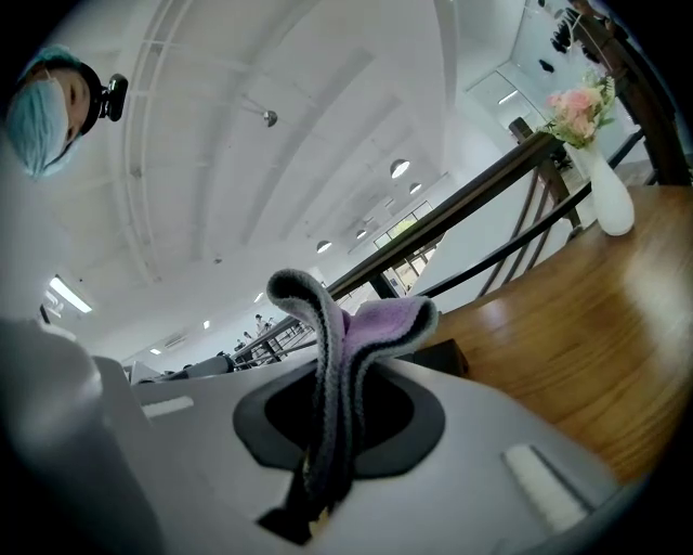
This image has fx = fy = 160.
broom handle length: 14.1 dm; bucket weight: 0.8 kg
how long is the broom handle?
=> 14.1 dm
Which is the closer of the two, pixel 465,287 or pixel 393,146?
=> pixel 465,287
Report the depth value at the point at pixel 440,355. Give it in feet.
=> approx. 0.8ft
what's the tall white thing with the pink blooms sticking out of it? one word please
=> vase
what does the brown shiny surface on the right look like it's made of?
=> wood, or something wood-look
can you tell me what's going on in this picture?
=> a fisheye view from a gripper holding a folded purple and grey cloth, with a wooden surface, a white vase of flowers, a dark railing and a masked person in a big white room.
which one closer to camera, pixel 304,191 or pixel 224,151?
=> pixel 224,151
